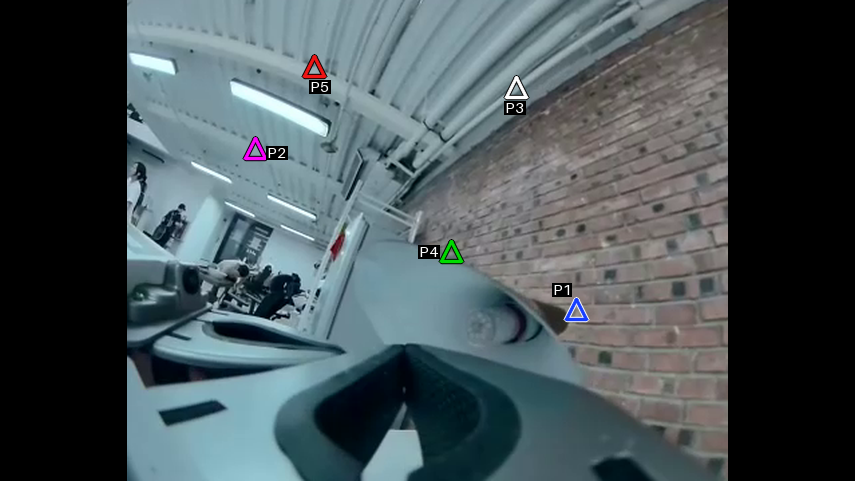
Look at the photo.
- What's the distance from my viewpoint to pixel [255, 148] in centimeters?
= 261
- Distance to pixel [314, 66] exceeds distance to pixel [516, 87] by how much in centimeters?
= 37
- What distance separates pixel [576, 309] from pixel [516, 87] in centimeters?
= 123
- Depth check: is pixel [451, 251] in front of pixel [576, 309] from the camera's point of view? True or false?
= false
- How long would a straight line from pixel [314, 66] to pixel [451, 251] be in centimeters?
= 212
